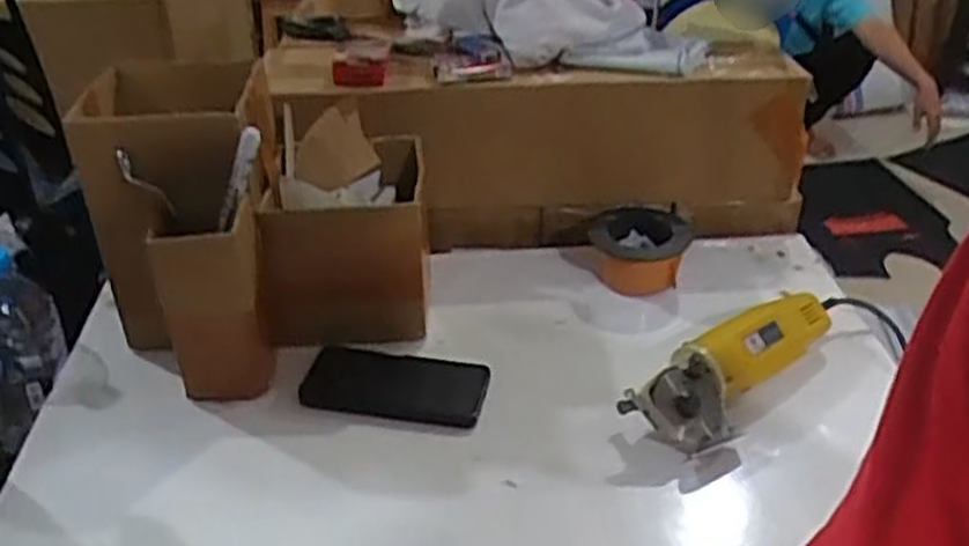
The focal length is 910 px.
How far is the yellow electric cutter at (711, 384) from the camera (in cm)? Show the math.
Edges: (656, 435), (820, 300)
Actual span across the view ≈ 19.3 cm
Apparent span = √((820 − 656)² + (435 − 300)²) = 212 px
Distance = focal length × actual span / apparent span = 910 × 19.3 / 212 = 82.8 cm
